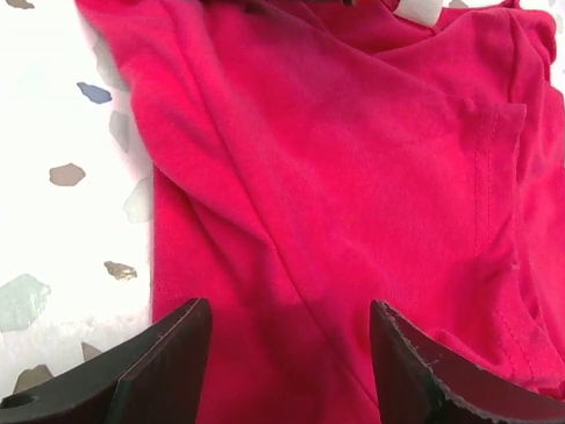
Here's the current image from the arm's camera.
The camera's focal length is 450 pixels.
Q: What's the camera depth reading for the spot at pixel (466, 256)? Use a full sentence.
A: Looking through the camera, the spot at pixel (466, 256) is about 20.2 centimetres away.
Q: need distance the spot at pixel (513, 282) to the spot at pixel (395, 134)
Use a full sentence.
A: The spot at pixel (513, 282) and the spot at pixel (395, 134) are 8.2 centimetres apart.
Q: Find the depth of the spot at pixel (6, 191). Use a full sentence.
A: In this image, the depth of the spot at pixel (6, 191) is roughly 14.1 centimetres.
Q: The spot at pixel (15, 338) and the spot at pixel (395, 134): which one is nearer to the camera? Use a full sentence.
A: Weighing the spot at pixel (15, 338) against the spot at pixel (395, 134) for camera distance, the nearer is the spot at pixel (15, 338).
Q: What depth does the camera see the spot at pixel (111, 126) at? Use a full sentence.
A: The depth at the spot at pixel (111, 126) is 16.1 centimetres.
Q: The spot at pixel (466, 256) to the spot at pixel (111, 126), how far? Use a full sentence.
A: Measured in 3D, the distance from the spot at pixel (466, 256) to the spot at pixel (111, 126) is 15.7 centimetres.
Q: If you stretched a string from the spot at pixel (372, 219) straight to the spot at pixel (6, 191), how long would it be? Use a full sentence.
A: Between the spot at pixel (372, 219) and the spot at pixel (6, 191), the distance is 12.9 centimetres.
